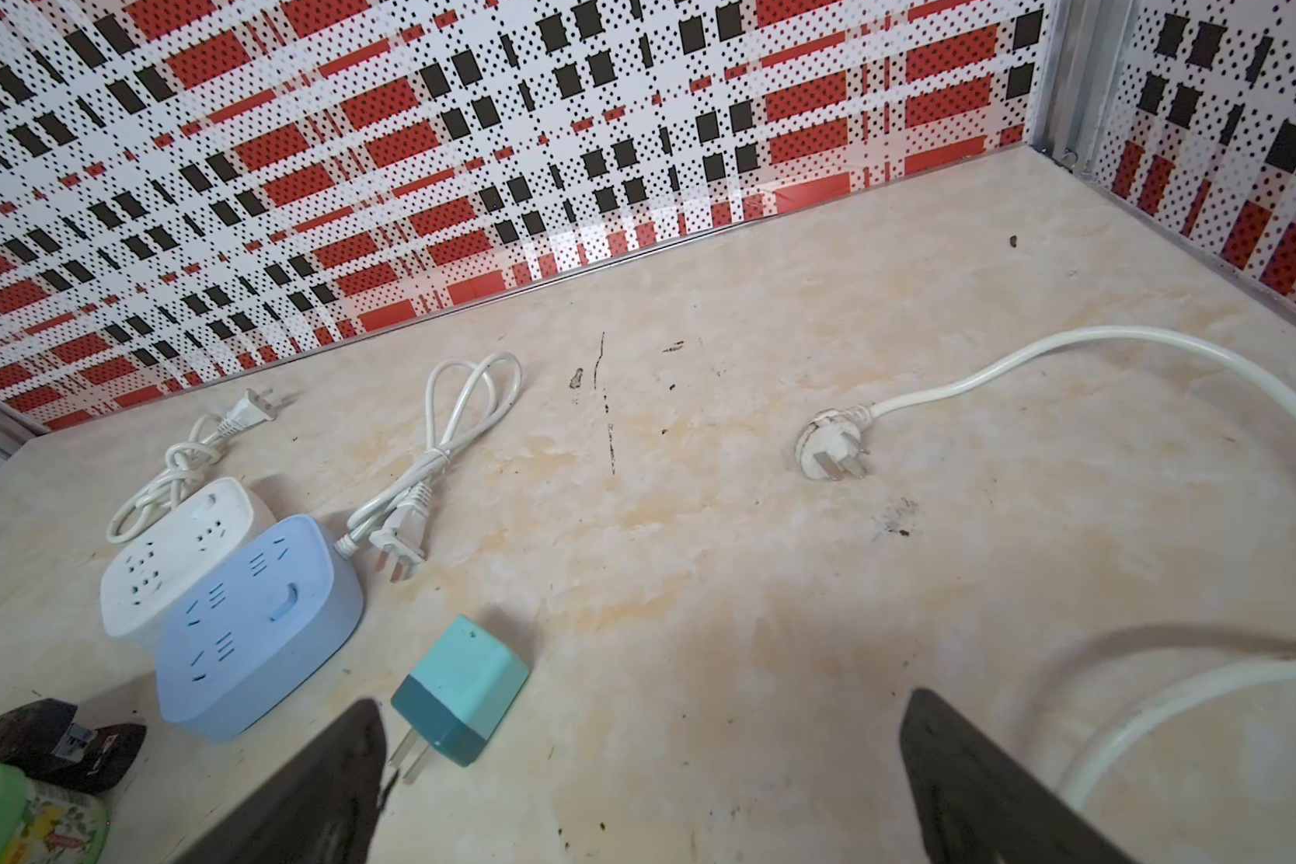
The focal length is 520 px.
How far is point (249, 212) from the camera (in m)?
0.520
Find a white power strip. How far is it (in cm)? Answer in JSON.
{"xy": [220, 518], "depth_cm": 35.1}
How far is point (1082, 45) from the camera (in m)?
0.398
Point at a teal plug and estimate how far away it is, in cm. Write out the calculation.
Location: (453, 697)
Opposite edges: (407, 676), (487, 739)
Apparent size = √((487 − 407)² + (739 − 676)²) = 102 px
True size ≈ 4.4 cm
Depth = focal length × true size / apparent size = 520 × 4.4 / 102 = 22.4 cm
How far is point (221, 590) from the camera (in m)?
0.302
